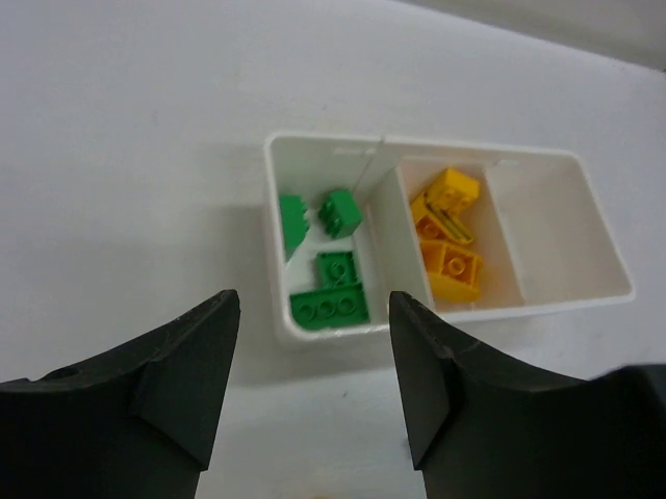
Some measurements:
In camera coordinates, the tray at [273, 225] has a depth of two hundred fifty-one millimetres.
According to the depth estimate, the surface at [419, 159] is three hundred twenty-six millimetres from the camera.
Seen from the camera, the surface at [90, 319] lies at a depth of two hundred seventy-nine millimetres.
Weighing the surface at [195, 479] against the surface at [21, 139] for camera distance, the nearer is the surface at [195, 479].
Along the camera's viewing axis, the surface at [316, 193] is three hundred forty-six millimetres out.
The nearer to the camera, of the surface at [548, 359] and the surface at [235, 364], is the surface at [235, 364].
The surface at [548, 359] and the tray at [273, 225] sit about three hundred three millimetres from each other.
